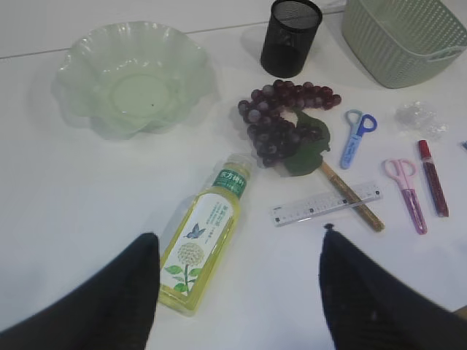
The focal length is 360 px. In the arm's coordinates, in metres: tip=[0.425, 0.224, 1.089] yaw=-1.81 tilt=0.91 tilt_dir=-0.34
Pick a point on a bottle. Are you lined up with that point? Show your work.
Bottle: at (190, 259)
Where the gripper would land if it went straight down: (196, 343)
Error right in the picture ≈ -0.014 m
Error up in the picture ≈ 0.076 m
Picture right, in the arm's axes = (cos(yaw), sin(yaw)) = (cos(-1.81), sin(-1.81)) = (-0.237, -0.972)
Picture up, in the arm's axes = (-sin(yaw), cos(yaw)) = (0.972, -0.237)
Move = error right × picture right + error up × picture up = -0.014 × (-0.237, -0.972) + 0.076 × (0.972, -0.237) = (0.077, -0.004) m
Goal = tip + move = (0.425, 0.224) + (0.077, -0.004) = (0.502, 0.220) m
Length of the move = √(0.077² + (-0.004)²) = 0.077 m
Lined up (within 0.02 m)? 0.077 ≥ 0.02, so no
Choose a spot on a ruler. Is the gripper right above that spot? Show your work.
Ruler: at (325, 203)
Where the gripper would land if it went straight down: (196, 343)
Error right in the picture ≈ 0.169 m
Error up in the picture ≈ 0.178 m
Picture right, in the arm's axes = (cos(yaw), sin(yaw)) = (cos(-1.81), sin(-1.81)) = (-0.237, -0.972)
Picture up, in the arm's axes = (-sin(yaw), cos(yaw)) = (0.972, -0.237)
Move = error right × picture right + error up × picture up = 0.169 × (-0.237, -0.972) + 0.178 × (0.972, -0.237) = (0.133, -0.206) m
Goal = tip + move = (0.425, 0.224) + (0.133, -0.206) = (0.558, 0.018) m
Length of the move = √(0.133² + (-0.206)²) = 0.245 m
Lined up (within 0.02 m)? 0.245 ≥ 0.02, so no
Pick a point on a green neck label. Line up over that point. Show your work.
Green neck label: at (229, 179)
Where the gripper would land if it went straight down: (196, 343)
Error right in the picture ≈ 0.027 m
Error up in the picture ≈ 0.184 m
Picture right, in the arm's axes = (cos(yaw), sin(yaw)) = (cos(-1.81), sin(-1.81)) = (-0.237, -0.972)
Picture up, in the arm's axes = (-sin(yaw), cos(yaw)) = (0.972, -0.237)
Move = error right × picture right + error up × picture up = 0.027 × (-0.237, -0.972) + 0.184 × (0.972, -0.237) = (0.172, -0.070) m
Goal = tip + move = (0.425, 0.224) + (0.172, -0.070) = (0.597, 0.154) m
Length of the move = √(0.172² + (-0.070)²) = 0.186 m
Lined up already (within 0.02 m)? 0.186 ≥ 0.02, so no
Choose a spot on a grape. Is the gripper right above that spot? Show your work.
Grape: at (253, 117)
Where the gripper would land if it went straight down: (196, 343)
Error right in the picture ≈ 0.060 m
Error up in the picture ≈ 0.285 m
Picture right, in the arm's axes = (cos(yaw), sin(yaw)) = (cos(-1.81), sin(-1.81)) = (-0.237, -0.972)
Picture up, in the arm's axes = (-sin(yaw), cos(yaw)) = (0.972, -0.237)
Move = error right × picture right + error up × picture up = 0.060 × (-0.237, -0.972) + 0.285 × (0.972, -0.237) = (0.263, -0.126) m
Goal = tip + move = (0.425, 0.224) + (0.263, -0.126) = (0.688, 0.098) m
Length of the move = √(0.263² + (-0.126)²) = 0.292 m
Lined up (within 0.02 m)? 0.292 ≥ 0.02, so no
